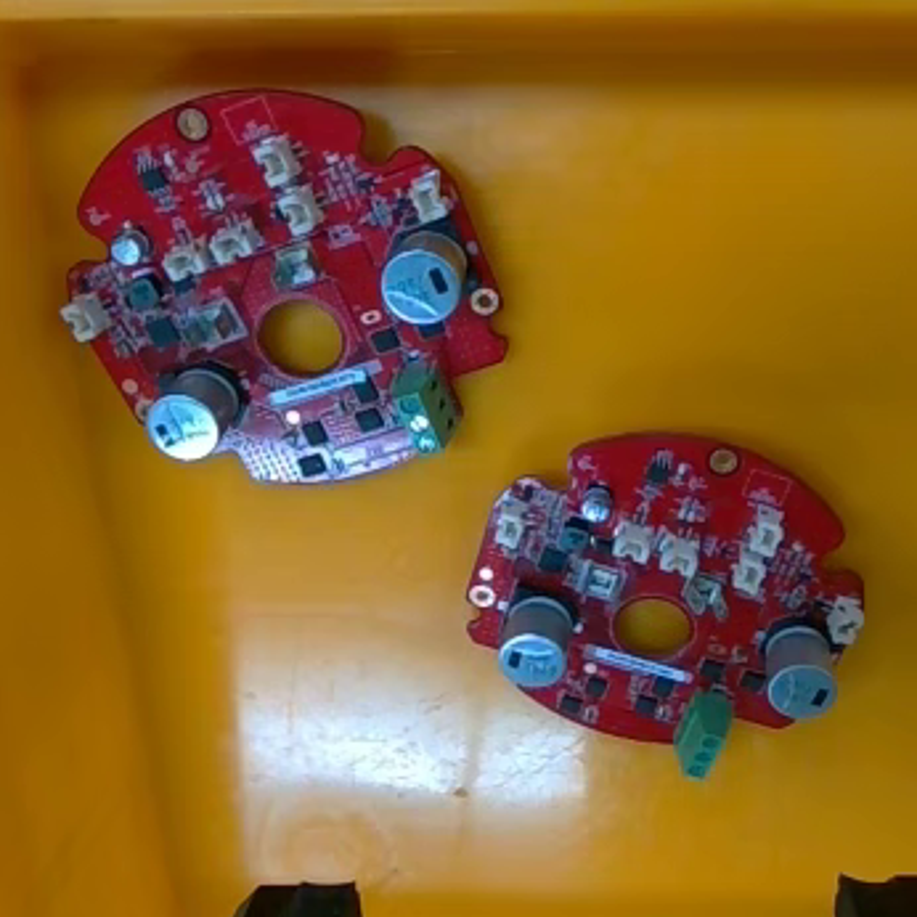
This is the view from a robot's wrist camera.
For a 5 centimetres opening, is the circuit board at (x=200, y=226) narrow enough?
No.
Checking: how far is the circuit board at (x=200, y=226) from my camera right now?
22.0 centimetres.
